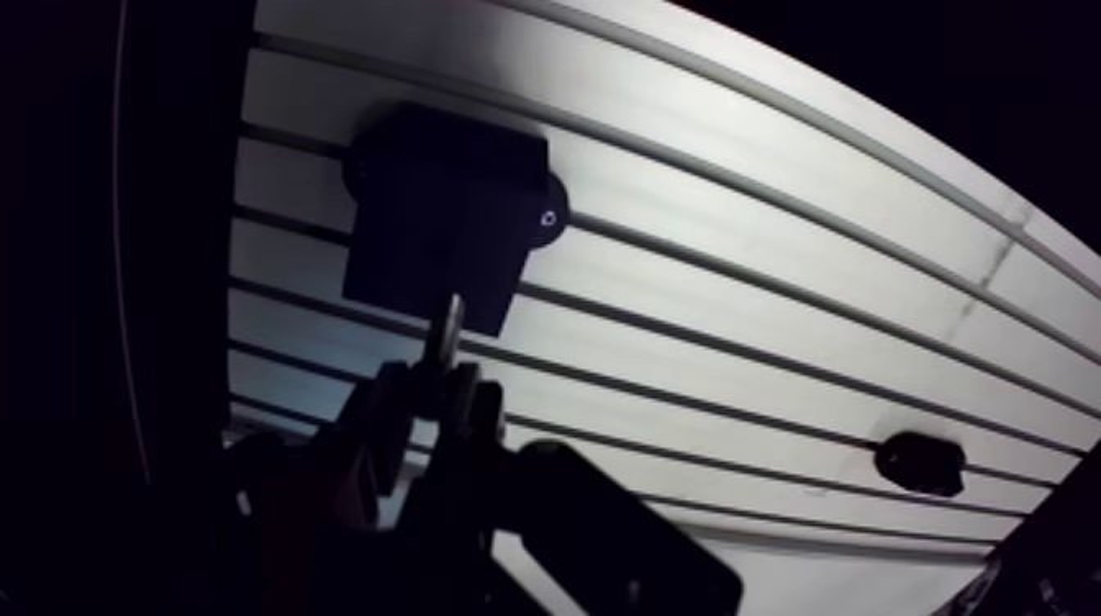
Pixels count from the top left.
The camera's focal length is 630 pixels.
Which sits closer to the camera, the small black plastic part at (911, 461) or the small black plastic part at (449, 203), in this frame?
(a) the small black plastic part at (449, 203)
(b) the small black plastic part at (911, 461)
(a) the small black plastic part at (449, 203)
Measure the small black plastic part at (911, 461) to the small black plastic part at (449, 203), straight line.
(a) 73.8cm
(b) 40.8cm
(b) 40.8cm
